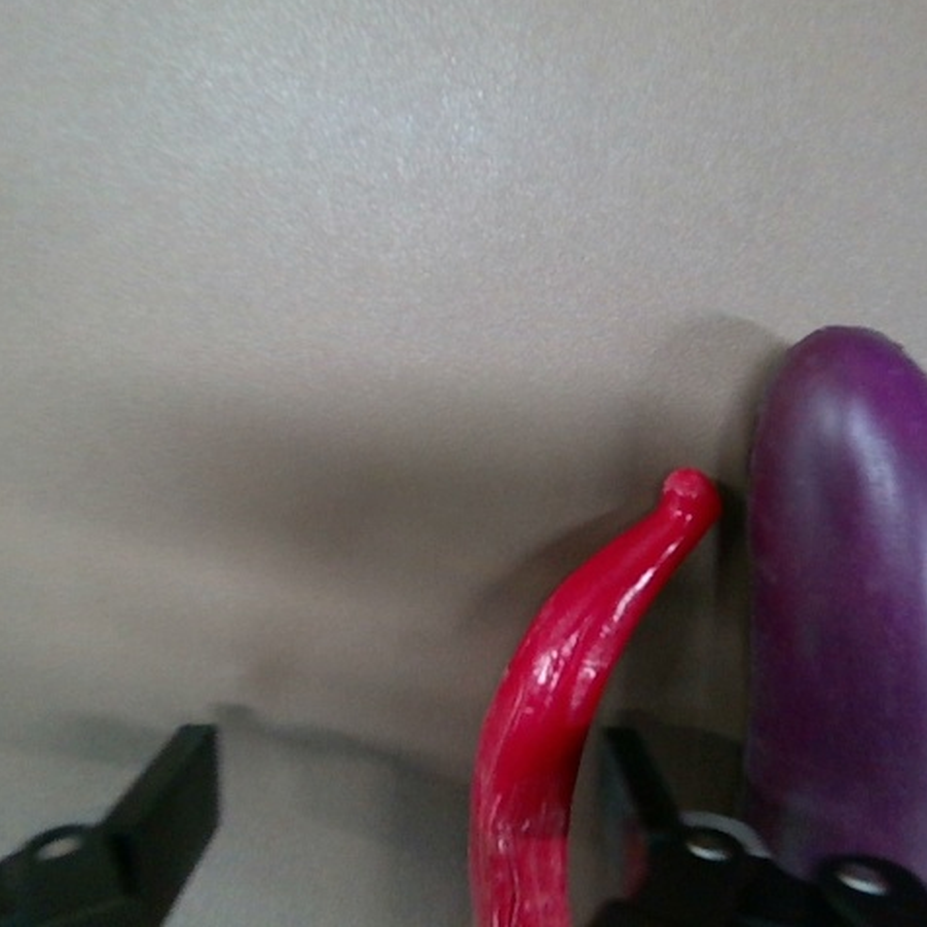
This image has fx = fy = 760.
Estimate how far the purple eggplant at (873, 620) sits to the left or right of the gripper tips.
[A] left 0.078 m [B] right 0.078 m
B
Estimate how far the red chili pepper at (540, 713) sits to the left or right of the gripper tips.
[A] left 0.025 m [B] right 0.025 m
B
